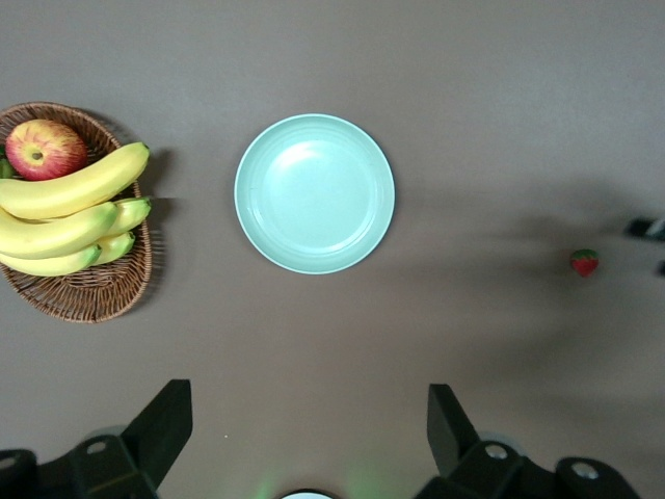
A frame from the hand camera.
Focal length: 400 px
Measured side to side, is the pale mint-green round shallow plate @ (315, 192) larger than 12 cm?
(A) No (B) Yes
(B)
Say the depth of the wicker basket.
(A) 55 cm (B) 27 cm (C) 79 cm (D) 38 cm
(A)
